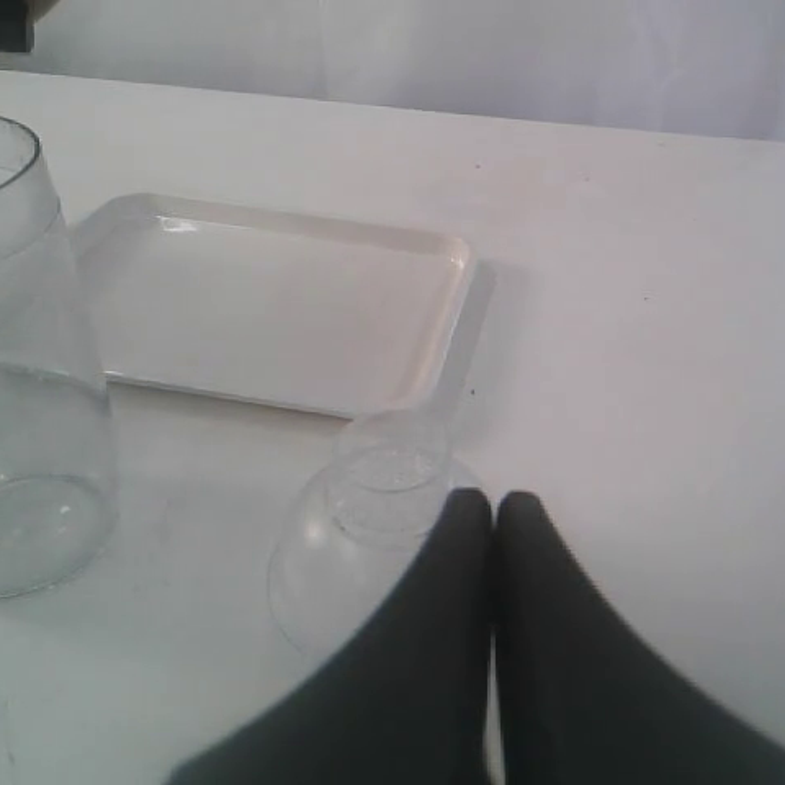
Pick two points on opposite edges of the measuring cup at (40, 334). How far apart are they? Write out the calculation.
Actual size ≈ 15.7 cm
Opposite edges: (40, 152), (40, 589)
Size in the image = 589 - 152 = 437 px
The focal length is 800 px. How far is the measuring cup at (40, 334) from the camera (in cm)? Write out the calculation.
Depth = focal length * actual size / size in the image = 800 * 15.7 / 437 = 28.7 cm
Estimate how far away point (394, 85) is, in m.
0.756
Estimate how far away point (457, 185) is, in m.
0.604
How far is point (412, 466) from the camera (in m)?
0.272
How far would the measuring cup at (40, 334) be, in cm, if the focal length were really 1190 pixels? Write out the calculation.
Depth = focal length * actual size / size in the image = 1190 * 15.7 / 437 = 42.8 cm
